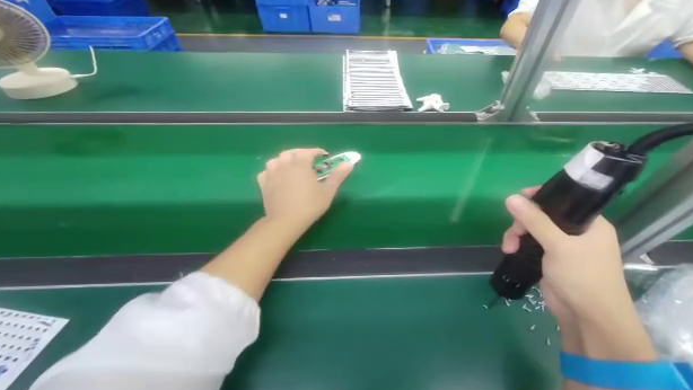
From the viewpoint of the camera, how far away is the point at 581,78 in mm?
719

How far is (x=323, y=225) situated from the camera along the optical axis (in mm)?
493

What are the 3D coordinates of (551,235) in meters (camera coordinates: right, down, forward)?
(0.151, 0.040, 0.254)

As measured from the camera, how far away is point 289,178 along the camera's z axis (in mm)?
449

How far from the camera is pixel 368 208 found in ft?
1.751

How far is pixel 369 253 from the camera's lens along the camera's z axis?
0.421m

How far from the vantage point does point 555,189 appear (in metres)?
0.255

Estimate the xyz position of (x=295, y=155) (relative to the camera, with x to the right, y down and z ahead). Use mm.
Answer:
(-66, -71, 466)

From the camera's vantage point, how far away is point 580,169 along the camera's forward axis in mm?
226

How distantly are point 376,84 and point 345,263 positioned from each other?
1.616 ft

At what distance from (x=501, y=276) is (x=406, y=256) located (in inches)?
4.44

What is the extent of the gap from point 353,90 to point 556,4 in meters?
0.398

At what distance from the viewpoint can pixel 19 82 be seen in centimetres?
71.0

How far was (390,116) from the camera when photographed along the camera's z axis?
628mm

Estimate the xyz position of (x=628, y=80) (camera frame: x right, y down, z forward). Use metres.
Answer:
(0.679, -0.356, 0.712)
